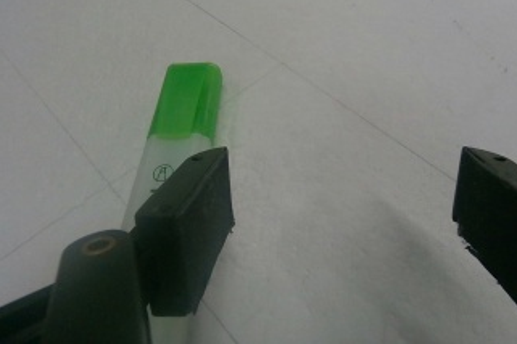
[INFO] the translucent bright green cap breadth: 0.9 inches
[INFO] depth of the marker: 5.2 inches
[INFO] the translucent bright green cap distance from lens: 5.4 inches
